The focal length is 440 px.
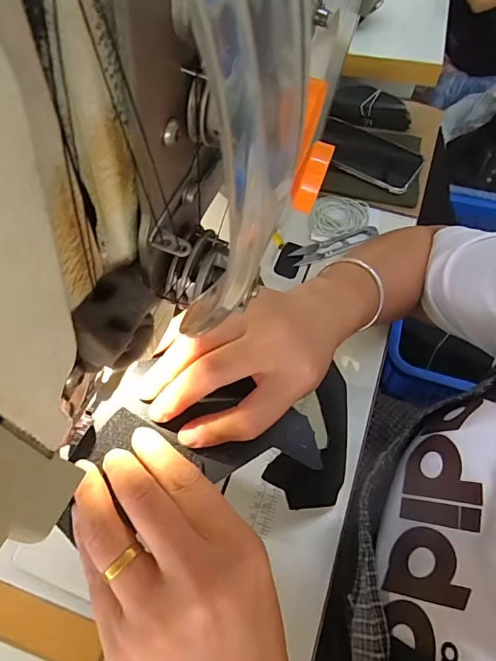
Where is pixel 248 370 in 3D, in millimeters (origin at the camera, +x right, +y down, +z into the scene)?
(1, 22, 240)

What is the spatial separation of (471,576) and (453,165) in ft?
3.268

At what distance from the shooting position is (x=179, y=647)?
17.8 cm

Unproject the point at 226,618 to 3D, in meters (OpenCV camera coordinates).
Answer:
(-0.008, 0.117, 0.183)

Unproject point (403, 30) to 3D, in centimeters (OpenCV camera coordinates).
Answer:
(35.5, -67.9, 96.3)

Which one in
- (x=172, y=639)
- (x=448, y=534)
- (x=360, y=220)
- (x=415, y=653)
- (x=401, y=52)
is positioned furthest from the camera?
(x=401, y=52)

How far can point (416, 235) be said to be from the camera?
1.414 ft

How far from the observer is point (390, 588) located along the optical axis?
28.2 cm

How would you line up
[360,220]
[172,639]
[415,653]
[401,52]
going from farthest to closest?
1. [401,52]
2. [360,220]
3. [415,653]
4. [172,639]

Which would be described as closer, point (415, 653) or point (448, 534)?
point (415, 653)

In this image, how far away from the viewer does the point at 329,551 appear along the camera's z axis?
387 mm

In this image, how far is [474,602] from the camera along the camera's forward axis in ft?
0.789

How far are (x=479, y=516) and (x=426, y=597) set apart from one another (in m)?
0.058

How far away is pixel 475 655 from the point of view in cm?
22.1

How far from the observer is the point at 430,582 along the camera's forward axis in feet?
0.876

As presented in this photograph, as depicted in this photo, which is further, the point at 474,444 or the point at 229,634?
the point at 474,444

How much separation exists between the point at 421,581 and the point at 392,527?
4.1 cm

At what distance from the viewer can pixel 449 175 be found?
101.4 cm

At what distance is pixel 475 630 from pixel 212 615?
0.145m

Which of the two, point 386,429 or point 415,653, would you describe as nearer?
point 415,653

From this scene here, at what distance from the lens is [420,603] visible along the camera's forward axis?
0.261 m

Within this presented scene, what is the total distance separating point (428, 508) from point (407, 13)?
1048 mm

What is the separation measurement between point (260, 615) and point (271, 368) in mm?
114
